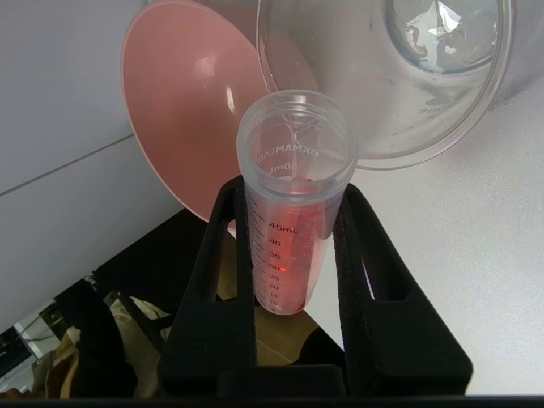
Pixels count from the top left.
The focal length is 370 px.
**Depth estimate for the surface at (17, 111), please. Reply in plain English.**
The photo places the surface at (17, 111) at a depth of 27.9 cm.

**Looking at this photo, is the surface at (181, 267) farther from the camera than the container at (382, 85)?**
Yep.

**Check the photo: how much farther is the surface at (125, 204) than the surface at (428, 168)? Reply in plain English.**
How much farther the surface at (125, 204) is than the surface at (428, 168) from the camera: 32.4 cm.

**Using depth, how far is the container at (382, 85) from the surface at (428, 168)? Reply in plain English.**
The real-world distance between the container at (382, 85) and the surface at (428, 168) is approximately 5.9 cm.

